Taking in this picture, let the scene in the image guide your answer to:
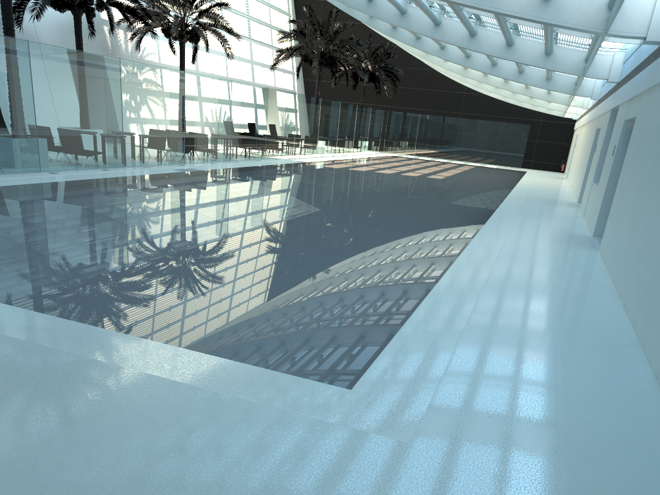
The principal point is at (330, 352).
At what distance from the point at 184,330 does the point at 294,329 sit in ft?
3.12

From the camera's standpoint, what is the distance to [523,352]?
4938 millimetres

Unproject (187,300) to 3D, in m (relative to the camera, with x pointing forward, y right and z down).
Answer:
(5.50, -1.40, -0.50)

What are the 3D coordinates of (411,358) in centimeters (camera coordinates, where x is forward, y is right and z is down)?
(464, 67, 5)

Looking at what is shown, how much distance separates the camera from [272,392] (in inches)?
150

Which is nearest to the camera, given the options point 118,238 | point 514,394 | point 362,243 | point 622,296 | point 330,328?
point 514,394

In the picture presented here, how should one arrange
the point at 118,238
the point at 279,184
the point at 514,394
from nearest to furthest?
the point at 514,394
the point at 118,238
the point at 279,184

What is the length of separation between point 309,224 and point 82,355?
6.60m

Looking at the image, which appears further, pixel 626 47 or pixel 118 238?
pixel 626 47

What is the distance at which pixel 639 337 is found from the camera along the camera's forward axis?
5.58 m

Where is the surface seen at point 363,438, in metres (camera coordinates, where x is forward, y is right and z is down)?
(3.32, 0.20, 0.51)

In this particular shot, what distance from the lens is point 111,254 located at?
682 centimetres

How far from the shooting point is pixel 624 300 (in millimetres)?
6789

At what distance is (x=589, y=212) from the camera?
13.8m

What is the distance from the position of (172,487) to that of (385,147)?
39034mm

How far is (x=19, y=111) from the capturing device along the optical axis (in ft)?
38.9

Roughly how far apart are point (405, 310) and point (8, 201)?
737 cm

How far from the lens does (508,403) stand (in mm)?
3958

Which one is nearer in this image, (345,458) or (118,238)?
(345,458)

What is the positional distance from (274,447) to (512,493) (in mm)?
1296

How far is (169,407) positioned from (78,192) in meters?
9.11

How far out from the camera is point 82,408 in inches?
131
